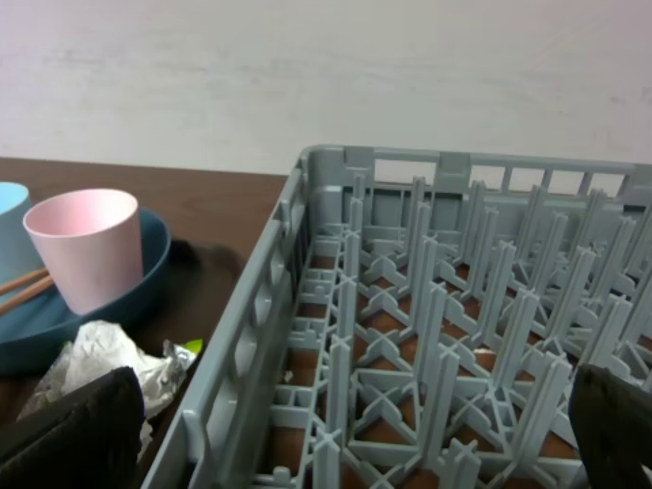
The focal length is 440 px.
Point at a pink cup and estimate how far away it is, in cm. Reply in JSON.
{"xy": [98, 250], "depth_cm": 30.4}
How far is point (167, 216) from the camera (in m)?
0.50
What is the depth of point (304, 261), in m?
0.40
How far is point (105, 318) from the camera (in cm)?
30.7
